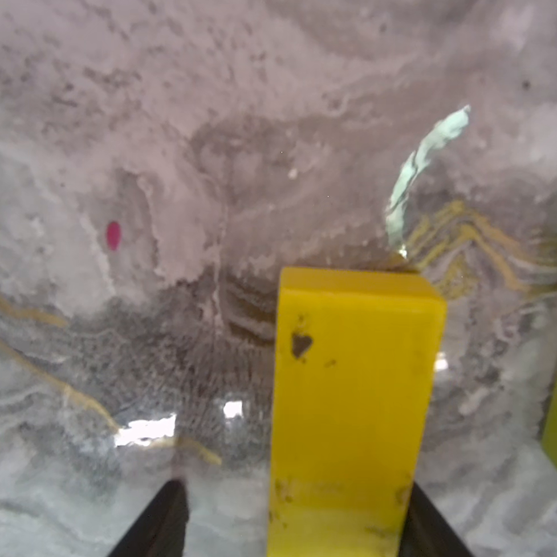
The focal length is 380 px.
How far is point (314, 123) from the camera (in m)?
0.069
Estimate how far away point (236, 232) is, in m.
0.075
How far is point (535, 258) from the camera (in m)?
0.077
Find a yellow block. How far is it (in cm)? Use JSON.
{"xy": [358, 323], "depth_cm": 6.5}
